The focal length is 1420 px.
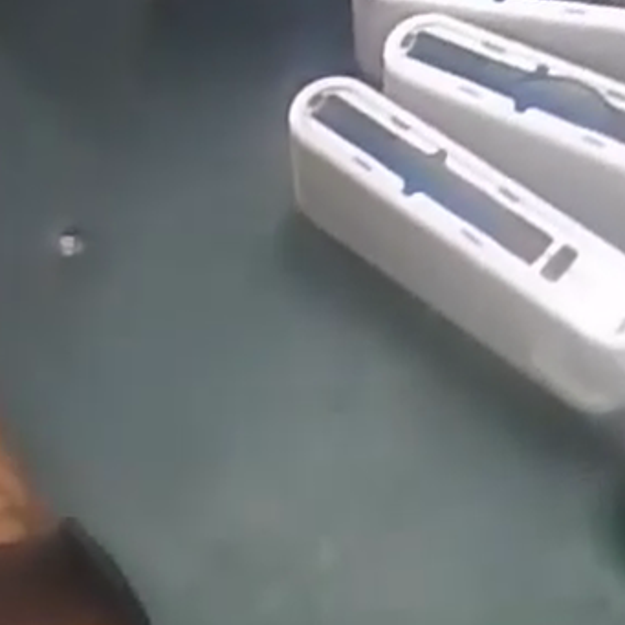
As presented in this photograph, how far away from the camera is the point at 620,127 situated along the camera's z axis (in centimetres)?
34.1

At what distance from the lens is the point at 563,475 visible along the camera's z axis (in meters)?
0.342

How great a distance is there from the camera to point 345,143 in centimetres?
33.8

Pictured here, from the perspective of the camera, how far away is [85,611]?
0.868 feet

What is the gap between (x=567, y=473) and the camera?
1.121 ft

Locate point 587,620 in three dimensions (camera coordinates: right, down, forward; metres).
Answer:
(0.065, 0.072, 0.334)

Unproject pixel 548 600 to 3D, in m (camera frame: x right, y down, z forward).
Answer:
(0.056, 0.068, 0.335)

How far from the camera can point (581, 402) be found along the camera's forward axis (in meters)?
0.345

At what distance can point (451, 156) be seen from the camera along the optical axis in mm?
338

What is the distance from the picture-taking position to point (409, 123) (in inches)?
13.42

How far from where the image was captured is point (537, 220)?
0.327 m

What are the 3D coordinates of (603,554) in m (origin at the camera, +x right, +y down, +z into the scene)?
(0.069, 0.057, 0.337)
